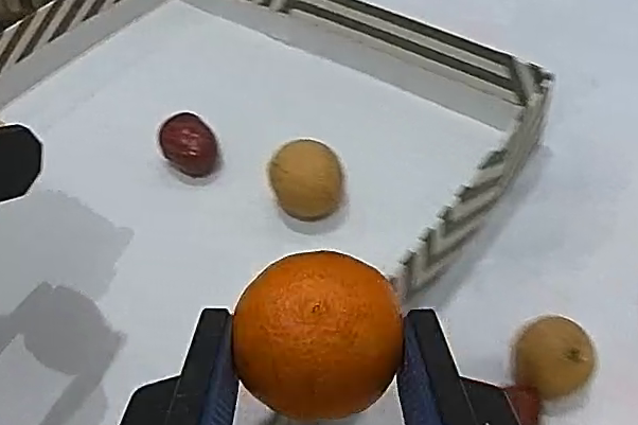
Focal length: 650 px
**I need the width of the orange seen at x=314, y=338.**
Roughly 3.0 cm.

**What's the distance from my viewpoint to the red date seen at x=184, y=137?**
Roughly 24.9 cm.

